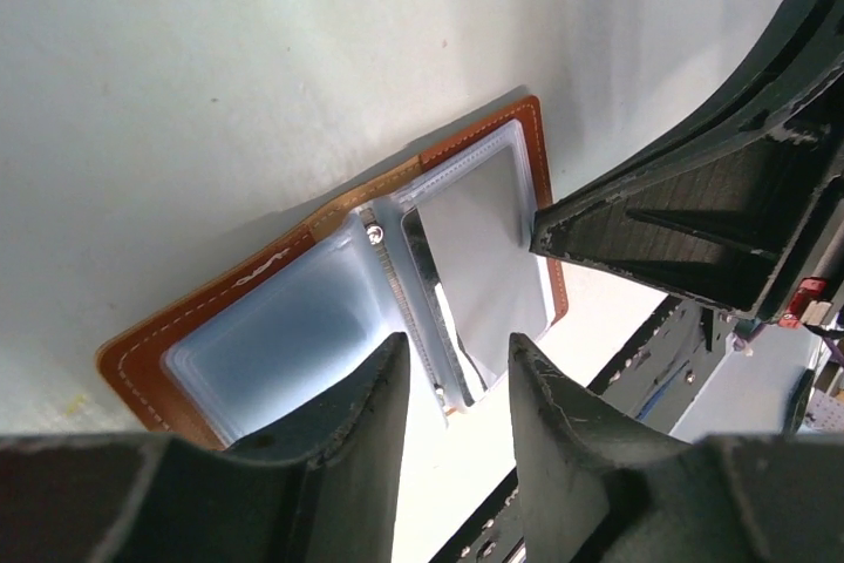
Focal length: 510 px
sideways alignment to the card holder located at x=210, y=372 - 66 mm to the left
